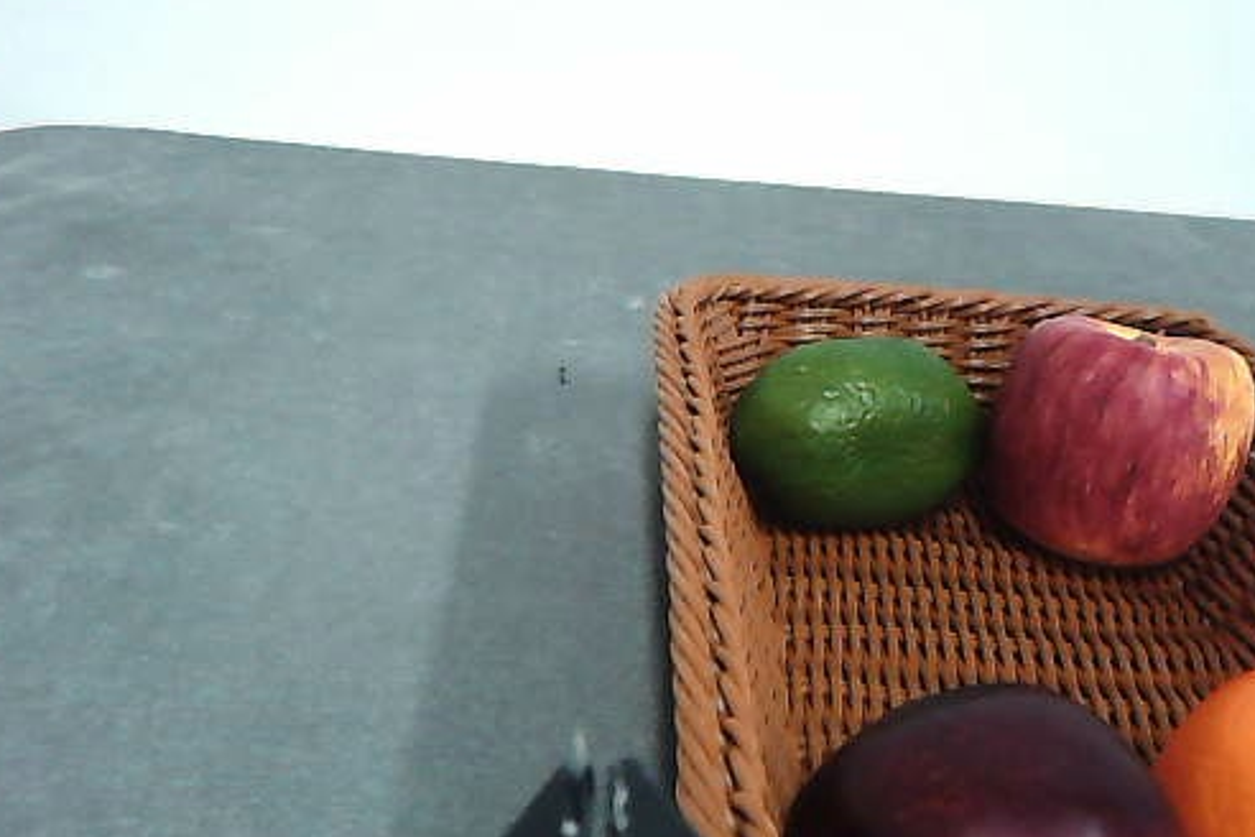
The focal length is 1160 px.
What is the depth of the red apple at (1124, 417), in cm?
32.6
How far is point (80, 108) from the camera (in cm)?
70.2
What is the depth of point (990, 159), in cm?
72.2
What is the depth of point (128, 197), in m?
0.607
